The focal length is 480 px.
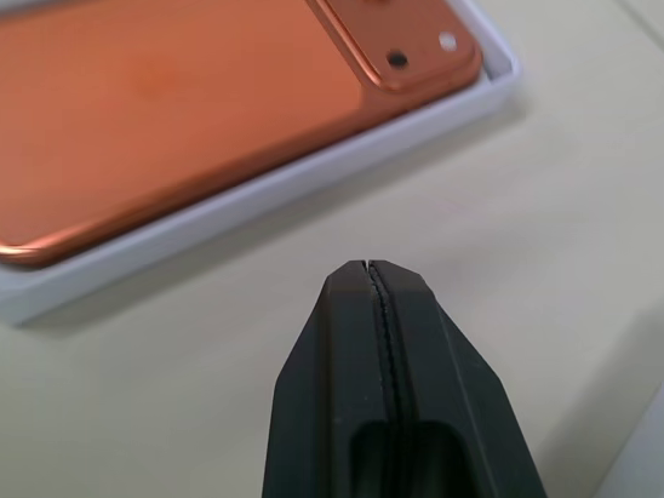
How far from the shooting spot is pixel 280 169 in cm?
14.6

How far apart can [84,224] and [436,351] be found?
0.104 m

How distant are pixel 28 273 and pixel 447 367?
11.8 cm

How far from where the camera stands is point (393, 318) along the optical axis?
0.073 m

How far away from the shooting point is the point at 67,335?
130mm

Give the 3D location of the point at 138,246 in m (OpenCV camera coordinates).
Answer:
(-0.054, -0.001, 0.132)

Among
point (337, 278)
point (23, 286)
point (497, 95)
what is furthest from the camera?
point (497, 95)

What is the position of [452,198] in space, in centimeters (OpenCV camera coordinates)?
(4.1, -1.7, 16.2)

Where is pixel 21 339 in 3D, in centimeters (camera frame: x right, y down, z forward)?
(-8.4, 2.5, 12.8)

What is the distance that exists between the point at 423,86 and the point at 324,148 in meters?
0.041

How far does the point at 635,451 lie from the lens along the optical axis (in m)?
0.139

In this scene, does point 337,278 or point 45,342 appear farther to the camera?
point 45,342

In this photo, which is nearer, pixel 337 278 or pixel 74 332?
pixel 337 278

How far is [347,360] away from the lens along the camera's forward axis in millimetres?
65

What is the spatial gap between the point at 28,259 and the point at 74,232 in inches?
0.54

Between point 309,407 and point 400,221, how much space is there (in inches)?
4.00

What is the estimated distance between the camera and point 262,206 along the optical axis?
0.147 m

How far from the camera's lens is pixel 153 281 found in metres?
0.137

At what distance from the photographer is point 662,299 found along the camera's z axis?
0.161 meters

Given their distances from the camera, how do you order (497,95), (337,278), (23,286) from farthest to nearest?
(497,95)
(23,286)
(337,278)

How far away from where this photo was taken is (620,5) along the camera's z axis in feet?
0.688

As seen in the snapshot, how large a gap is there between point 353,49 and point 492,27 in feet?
0.212

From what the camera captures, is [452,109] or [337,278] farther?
[452,109]
